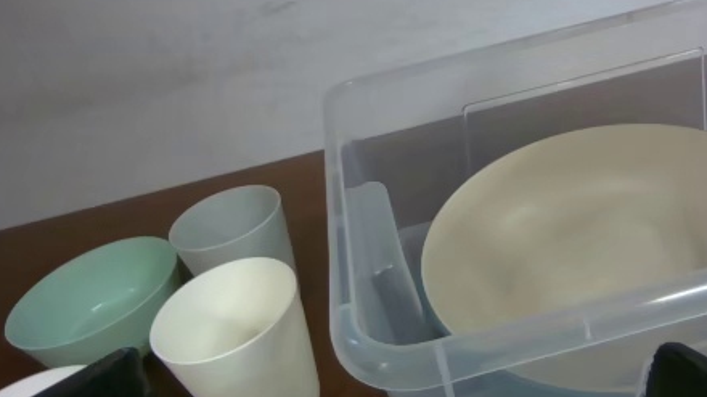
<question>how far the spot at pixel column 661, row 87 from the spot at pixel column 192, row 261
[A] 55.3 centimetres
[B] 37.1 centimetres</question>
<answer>[B]</answer>
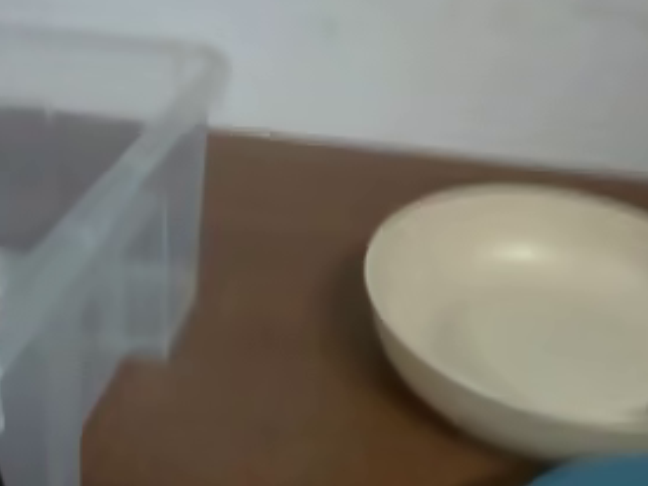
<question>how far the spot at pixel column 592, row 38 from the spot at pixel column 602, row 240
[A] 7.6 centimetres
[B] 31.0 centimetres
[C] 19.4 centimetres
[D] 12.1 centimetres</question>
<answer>[C]</answer>
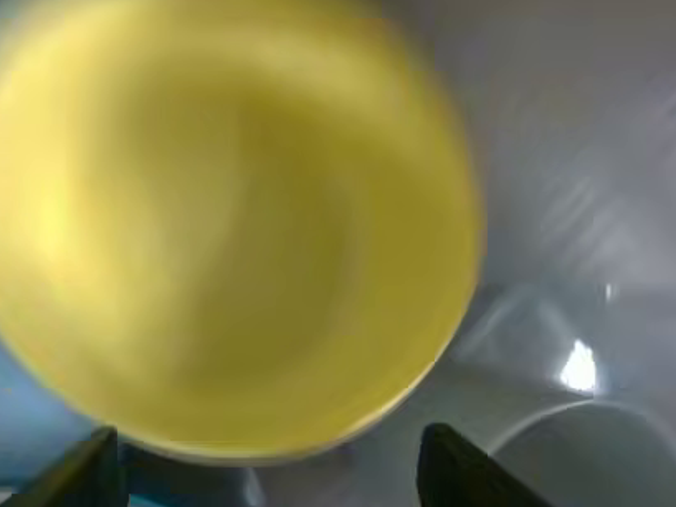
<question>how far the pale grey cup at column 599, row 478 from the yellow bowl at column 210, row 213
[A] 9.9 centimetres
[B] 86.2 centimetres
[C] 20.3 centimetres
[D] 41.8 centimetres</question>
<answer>[C]</answer>
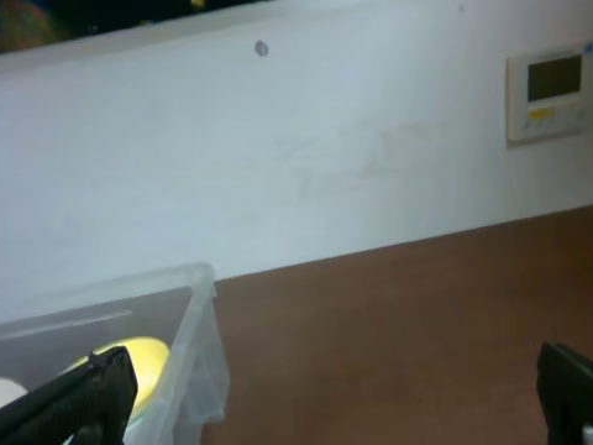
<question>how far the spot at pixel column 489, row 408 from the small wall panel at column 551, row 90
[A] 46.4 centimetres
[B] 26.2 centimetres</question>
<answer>[A]</answer>
